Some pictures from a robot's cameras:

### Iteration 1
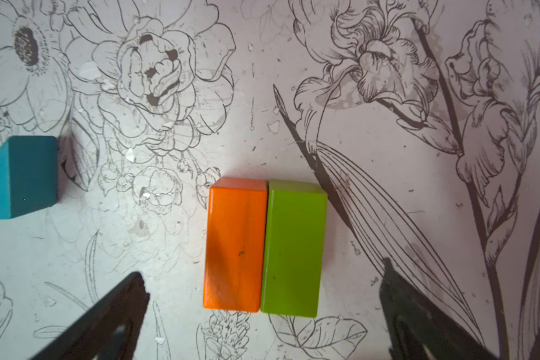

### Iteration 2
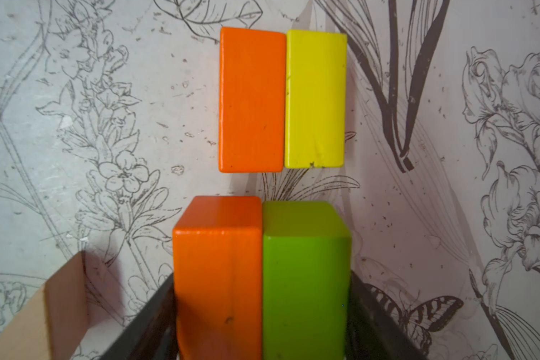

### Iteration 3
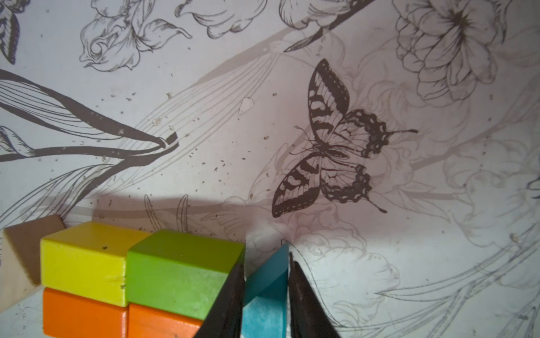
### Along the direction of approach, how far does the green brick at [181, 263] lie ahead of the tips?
0.6 cm

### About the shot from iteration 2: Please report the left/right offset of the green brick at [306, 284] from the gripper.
Right 1.5 cm

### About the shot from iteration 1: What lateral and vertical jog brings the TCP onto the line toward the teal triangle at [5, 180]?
Left 13.4 cm, up 1.8 cm

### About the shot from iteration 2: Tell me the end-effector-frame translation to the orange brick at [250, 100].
Left 0.6 cm, up 5.8 cm, forward 4.2 cm

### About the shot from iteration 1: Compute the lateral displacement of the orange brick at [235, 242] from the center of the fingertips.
Left 1.5 cm

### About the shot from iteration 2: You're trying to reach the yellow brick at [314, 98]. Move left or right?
Right

